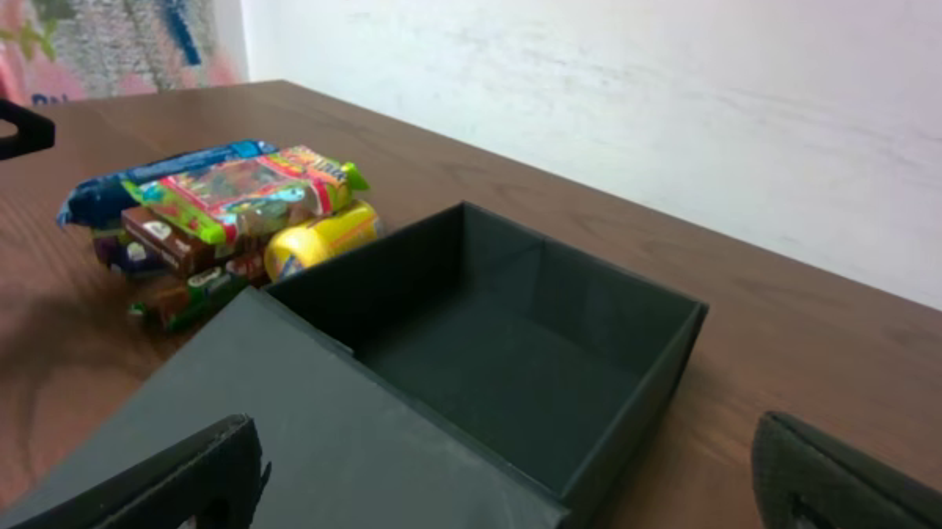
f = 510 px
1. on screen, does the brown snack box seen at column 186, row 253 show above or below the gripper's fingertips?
In the image, the brown snack box seen at column 186, row 253 is above the gripper's fingertips.
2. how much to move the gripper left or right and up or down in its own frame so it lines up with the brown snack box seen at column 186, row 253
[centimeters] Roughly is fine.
Move the gripper 21 cm to the left and 6 cm down.
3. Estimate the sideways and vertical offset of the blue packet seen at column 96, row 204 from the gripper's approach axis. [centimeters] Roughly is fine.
Aligning the claw with the blue packet seen at column 96, row 204 in the gripper's own frame takes 31 cm to the left and 4 cm down.
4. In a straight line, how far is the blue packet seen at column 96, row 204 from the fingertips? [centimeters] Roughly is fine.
roughly 43 cm
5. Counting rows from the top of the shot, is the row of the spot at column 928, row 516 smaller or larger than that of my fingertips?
The row number is larger for the spot at column 928, row 516.
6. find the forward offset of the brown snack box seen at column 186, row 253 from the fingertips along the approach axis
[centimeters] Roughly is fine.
Estimated 24 cm.
